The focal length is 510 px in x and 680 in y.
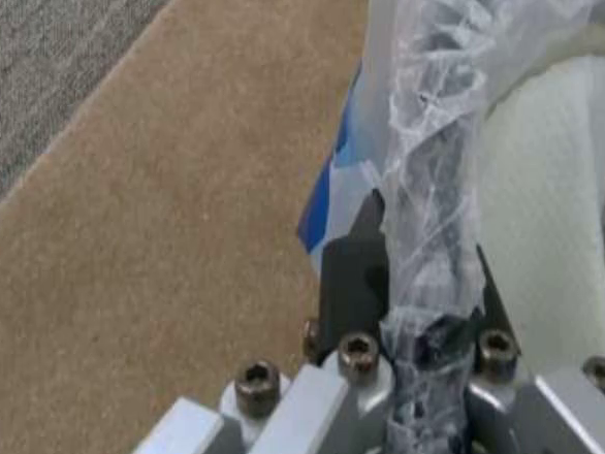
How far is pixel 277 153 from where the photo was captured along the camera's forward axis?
488 millimetres

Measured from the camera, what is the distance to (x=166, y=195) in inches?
18.35

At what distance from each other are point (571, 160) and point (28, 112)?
47.9cm

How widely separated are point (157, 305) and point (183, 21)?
229mm

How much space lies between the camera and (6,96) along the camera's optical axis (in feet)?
1.610

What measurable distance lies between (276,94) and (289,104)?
1.6cm

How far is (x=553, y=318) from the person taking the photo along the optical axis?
0.514 ft

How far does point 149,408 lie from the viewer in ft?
1.343

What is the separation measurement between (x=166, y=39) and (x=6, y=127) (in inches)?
6.14

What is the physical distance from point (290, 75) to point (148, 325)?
22.8 cm

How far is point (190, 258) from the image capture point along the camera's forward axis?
1.476 ft

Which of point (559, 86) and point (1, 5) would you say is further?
point (1, 5)

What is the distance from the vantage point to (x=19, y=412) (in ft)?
1.310

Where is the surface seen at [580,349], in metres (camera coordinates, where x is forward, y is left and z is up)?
(0.154, -0.089, -0.029)

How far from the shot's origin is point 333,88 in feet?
1.700

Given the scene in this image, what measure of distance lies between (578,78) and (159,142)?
39.9 centimetres

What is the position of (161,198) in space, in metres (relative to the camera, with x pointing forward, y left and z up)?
(0.465, 0.124, 0.019)

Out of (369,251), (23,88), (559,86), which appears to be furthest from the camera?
(23,88)

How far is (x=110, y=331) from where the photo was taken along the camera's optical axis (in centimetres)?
42.5

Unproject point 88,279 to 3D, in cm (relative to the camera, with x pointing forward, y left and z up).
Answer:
(43.6, 17.6, -3.2)

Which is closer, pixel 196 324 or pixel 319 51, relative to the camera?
pixel 196 324

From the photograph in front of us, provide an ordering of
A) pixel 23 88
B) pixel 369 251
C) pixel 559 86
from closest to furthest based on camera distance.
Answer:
pixel 369 251 < pixel 559 86 < pixel 23 88

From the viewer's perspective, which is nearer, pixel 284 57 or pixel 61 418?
pixel 61 418
